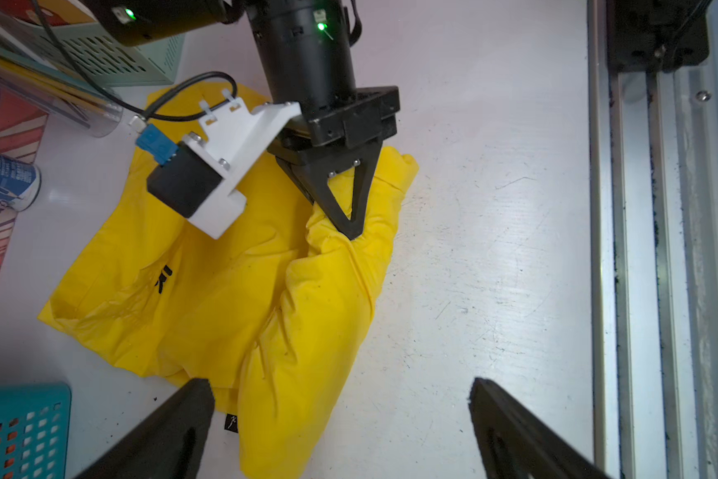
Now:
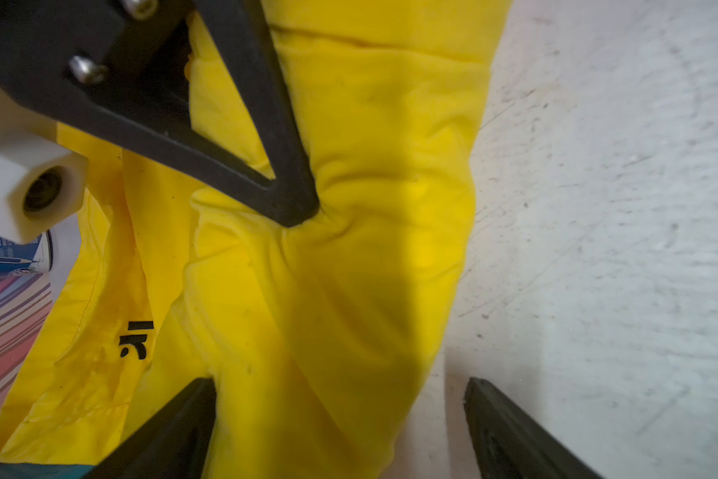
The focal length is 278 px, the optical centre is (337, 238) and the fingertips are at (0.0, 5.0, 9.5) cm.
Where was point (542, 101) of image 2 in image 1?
[424, 202]
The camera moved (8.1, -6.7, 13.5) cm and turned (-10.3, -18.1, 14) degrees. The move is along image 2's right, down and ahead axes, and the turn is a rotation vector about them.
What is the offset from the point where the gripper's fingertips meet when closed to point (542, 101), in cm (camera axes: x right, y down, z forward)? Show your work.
Match in image 1: (424, 202)
Lens distortion: small, but non-square pixels can throw off triangulation
Depth by eye: about 9.8 cm
Right of the camera: about 7.2 cm
Down from the camera: about -4.5 cm
From the fingertips = (right, down, depth) - fingertips = (7.2, -4.5, 9.8) - (0.0, 5.0, 9.5) = (7.2, -9.5, 0.3) cm
Would the fingertips close on that exact spot? no
